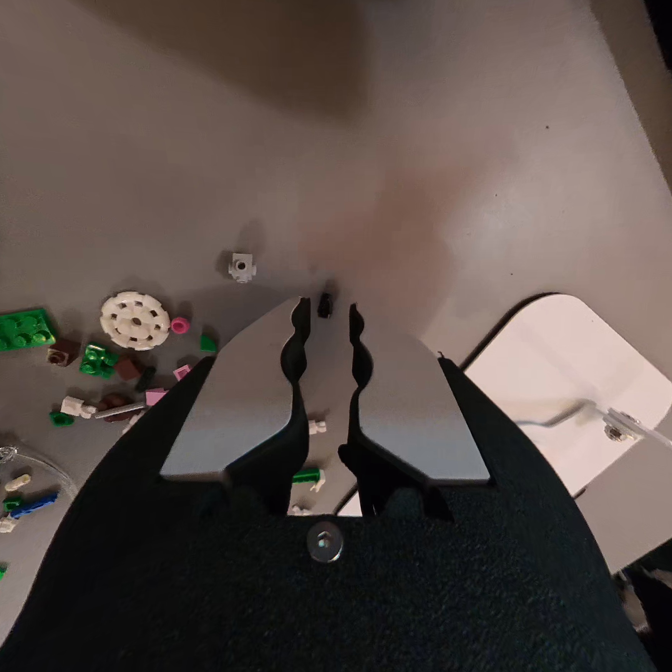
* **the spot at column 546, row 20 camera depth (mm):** 120
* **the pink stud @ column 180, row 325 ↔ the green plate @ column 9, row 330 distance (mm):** 68
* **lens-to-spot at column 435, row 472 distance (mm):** 65
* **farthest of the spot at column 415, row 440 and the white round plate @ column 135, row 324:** white round plate @ column 135, row 324
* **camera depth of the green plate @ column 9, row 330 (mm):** 130
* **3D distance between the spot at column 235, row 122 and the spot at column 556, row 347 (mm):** 205
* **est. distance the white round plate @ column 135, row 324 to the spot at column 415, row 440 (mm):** 135
